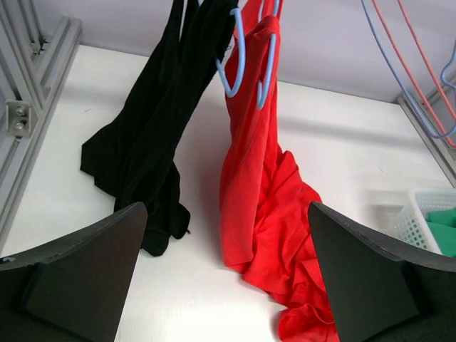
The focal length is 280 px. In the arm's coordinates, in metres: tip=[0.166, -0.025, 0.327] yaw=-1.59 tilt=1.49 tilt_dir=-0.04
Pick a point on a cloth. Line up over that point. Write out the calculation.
Cloth: at (266, 199)
Going straight down, the gripper lands at: (173, 308)
Error right in the picture ≈ 0.152 m
Error up in the picture ≈ 0.197 m
Picture right, in the arm's axes = (cos(yaw), sin(yaw)) = (cos(-1.59), sin(-1.59)) = (-0.019, -1.000)
Picture up, in the arm's axes = (-sin(yaw), cos(yaw)) = (1.000, -0.019)
Move = error right × picture right + error up × picture up = 0.152 × (-0.019, -1.000) + 0.197 × (1.000, -0.019) = (0.194, -0.156) m
Goal = tip + move = (0.166, -0.025) + (0.194, -0.156) = (0.360, -0.181) m
Distance to move = √(0.194² + (-0.156)²) = 0.249 m
Already lined up (within 0.02 m)? 0.249 ≥ 0.02, so no
